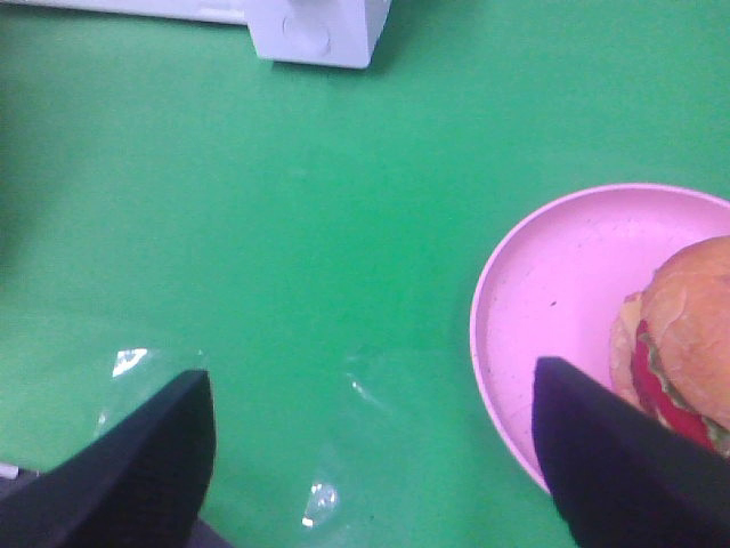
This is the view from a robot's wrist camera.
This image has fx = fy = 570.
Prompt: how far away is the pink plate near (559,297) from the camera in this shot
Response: 358 mm from the camera.

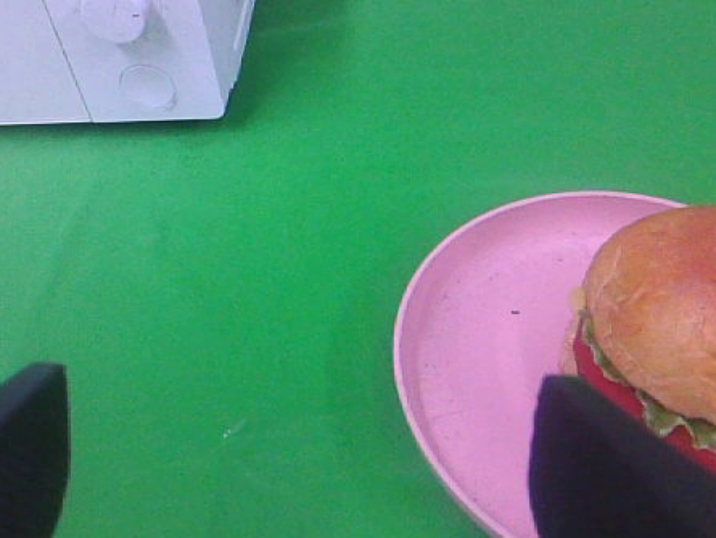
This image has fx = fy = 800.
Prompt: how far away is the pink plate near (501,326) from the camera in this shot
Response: 423 mm from the camera.

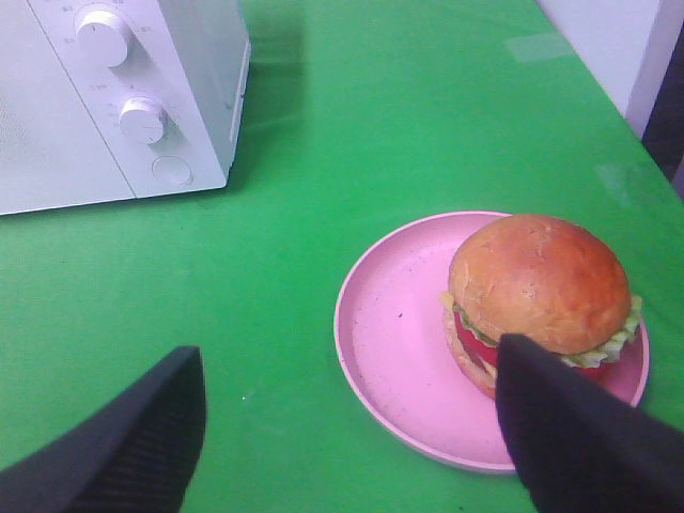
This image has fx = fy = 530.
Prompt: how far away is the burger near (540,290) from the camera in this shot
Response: 303 mm from the camera.

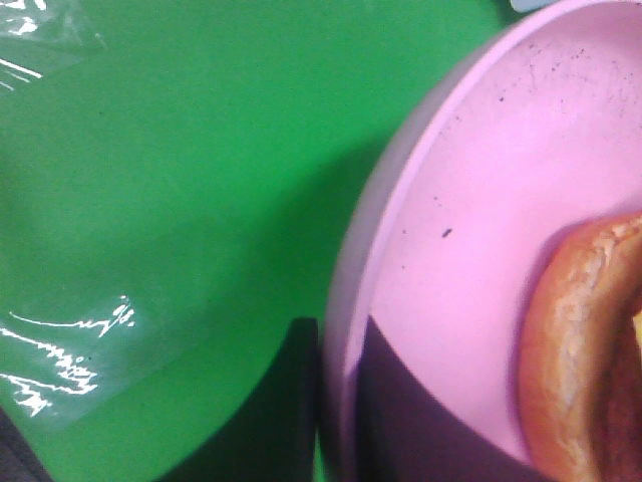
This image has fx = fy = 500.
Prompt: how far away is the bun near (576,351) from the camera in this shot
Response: 152 mm from the camera.

